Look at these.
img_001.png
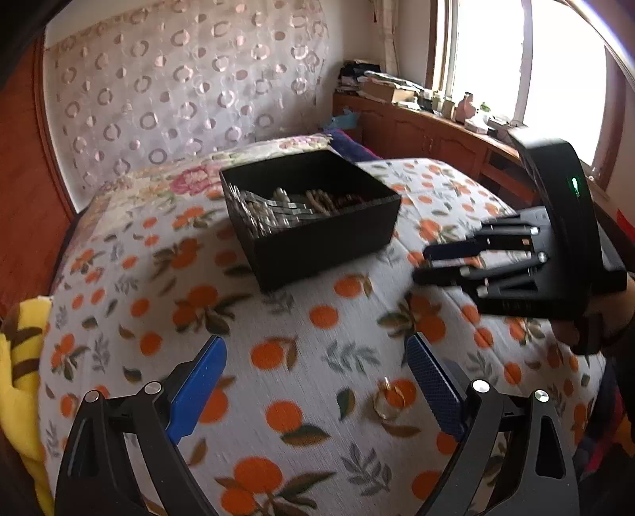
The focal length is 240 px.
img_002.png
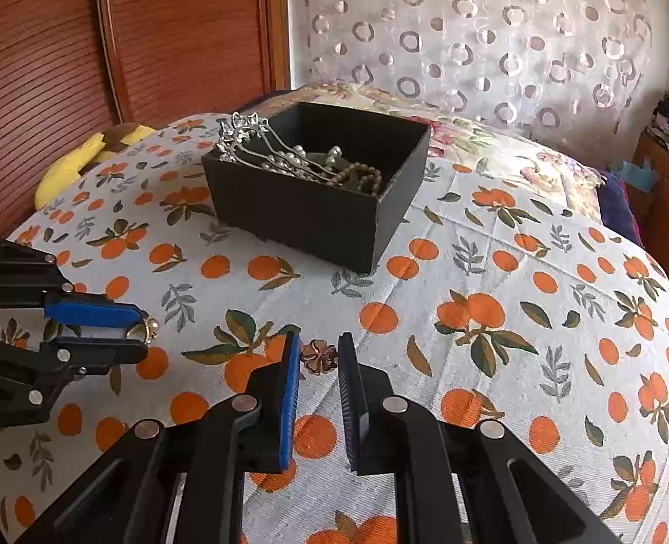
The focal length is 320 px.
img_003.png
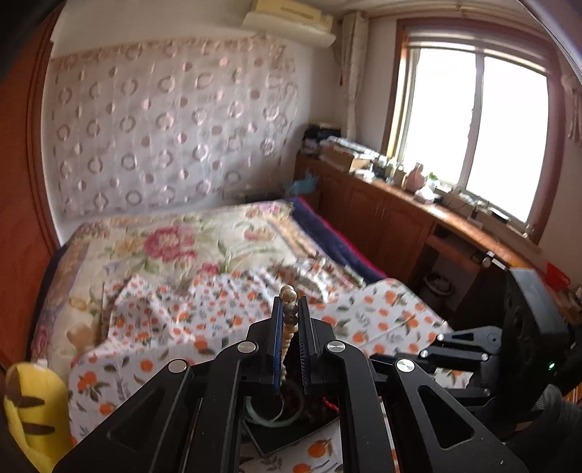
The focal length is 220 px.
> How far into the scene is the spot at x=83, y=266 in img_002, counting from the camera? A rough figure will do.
Depth: 8 inches.
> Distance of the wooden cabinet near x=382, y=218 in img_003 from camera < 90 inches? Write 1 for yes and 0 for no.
1
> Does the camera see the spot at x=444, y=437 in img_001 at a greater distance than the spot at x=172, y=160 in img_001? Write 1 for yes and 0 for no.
0
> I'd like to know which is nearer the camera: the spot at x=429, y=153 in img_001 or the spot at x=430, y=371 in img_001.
Should be the spot at x=430, y=371 in img_001.
